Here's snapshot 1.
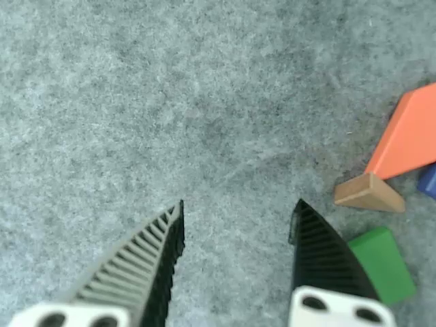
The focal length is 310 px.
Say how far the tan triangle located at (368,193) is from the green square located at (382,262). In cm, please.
about 3.7 centimetres
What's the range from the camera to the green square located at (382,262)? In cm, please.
about 14.1 centimetres
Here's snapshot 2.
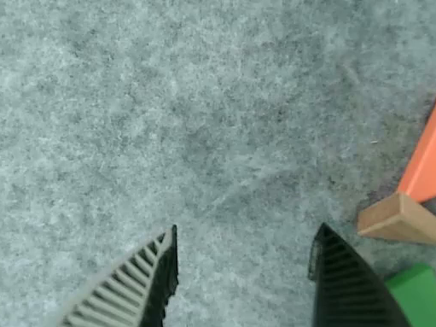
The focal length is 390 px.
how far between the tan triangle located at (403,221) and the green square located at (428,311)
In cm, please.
about 3.8 centimetres
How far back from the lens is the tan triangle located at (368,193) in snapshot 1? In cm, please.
about 12.8 centimetres
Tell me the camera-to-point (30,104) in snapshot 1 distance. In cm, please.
about 14.5 centimetres
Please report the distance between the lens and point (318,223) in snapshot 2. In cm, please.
about 14.3 centimetres
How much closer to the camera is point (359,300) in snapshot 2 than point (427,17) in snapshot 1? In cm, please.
5.2 centimetres
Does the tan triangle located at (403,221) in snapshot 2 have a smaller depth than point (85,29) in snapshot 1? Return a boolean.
true
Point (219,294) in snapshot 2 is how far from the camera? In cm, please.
about 14.3 centimetres
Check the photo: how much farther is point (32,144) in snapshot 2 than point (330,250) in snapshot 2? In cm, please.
about 2.9 centimetres
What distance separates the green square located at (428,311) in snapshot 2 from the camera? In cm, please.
about 13.3 centimetres
